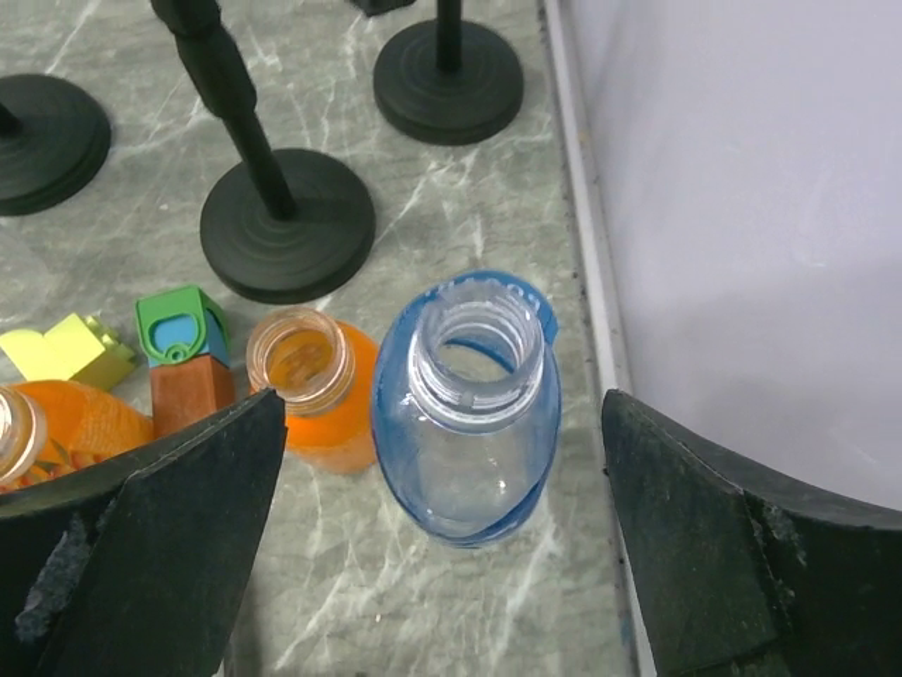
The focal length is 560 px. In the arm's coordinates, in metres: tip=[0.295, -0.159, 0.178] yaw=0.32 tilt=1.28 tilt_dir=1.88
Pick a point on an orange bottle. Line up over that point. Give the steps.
Orange bottle: at (61, 426)
Going straight down, the gripper lands at: (445, 488)
Offset right in the picture: about -0.158 m
Offset up in the picture: about 0.011 m
Picture right, in the arm's axes = (cos(yaw), sin(yaw)) = (cos(0.32), sin(0.32)) = (0.949, 0.315)
Picture up, in the arm's axes = (-sin(yaw), cos(yaw)) = (-0.315, 0.949)
Move = offset right * picture right + offset up * picture up = -0.158 * (0.949, 0.315) + 0.011 * (-0.315, 0.949) = (-0.153, -0.039) m
New position = tip + move = (0.295, -0.159) + (-0.153, -0.039) = (0.142, -0.198) m
Length of the move = sqrt((-0.153)^2 + (-0.039)^2) = 0.158 m
Lined up to begin with (within 0.02 m)? 0.158 >= 0.02, so no
